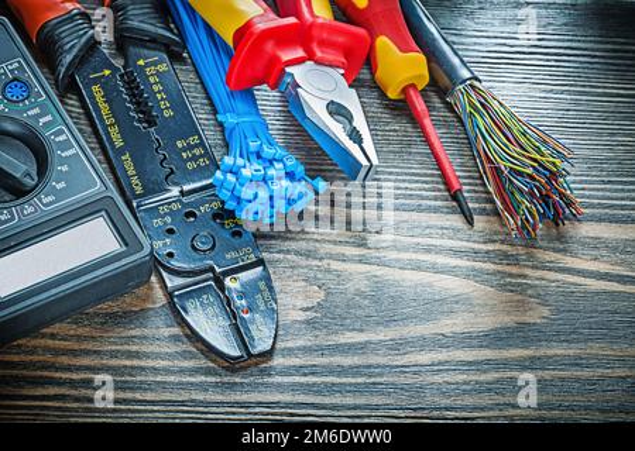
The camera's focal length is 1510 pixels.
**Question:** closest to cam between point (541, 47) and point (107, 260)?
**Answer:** That's point (107, 260).

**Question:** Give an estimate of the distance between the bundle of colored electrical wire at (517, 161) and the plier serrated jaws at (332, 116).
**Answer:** Looks like 0.067 meters.

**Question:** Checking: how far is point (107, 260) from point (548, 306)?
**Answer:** Roughly 0.147 meters in a straight line.

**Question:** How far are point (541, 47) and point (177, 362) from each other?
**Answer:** About 0.197 meters, straight-line.

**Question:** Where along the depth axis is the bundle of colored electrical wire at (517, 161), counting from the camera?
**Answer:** Maybe 0.526 meters.

